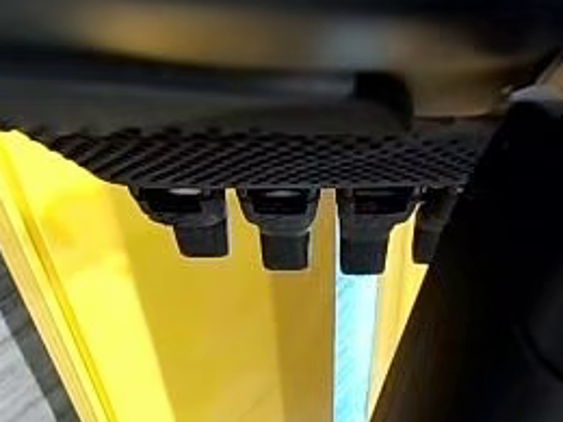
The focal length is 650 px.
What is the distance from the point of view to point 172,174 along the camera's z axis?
0.10 metres

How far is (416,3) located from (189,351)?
809 millimetres

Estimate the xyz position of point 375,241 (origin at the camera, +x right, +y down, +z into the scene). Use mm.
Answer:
(24, 8, 169)

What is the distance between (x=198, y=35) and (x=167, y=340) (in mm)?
763

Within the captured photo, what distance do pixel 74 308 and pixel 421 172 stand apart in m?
0.62

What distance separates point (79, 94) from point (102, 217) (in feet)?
1.99

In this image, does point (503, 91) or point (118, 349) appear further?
point (118, 349)

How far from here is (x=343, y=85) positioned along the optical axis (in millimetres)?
56

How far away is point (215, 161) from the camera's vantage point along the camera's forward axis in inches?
3.59

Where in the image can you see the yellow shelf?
(185, 420)

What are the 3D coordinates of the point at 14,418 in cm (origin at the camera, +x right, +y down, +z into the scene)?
(-35.6, 28.0, 88.1)

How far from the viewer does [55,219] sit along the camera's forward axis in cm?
61.0

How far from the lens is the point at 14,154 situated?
56.2 centimetres

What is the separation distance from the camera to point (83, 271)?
0.65m

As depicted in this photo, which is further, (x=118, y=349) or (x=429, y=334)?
(x=118, y=349)

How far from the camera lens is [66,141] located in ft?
0.27

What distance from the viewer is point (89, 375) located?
2.340 ft

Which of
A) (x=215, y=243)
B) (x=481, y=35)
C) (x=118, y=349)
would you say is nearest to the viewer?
(x=481, y=35)
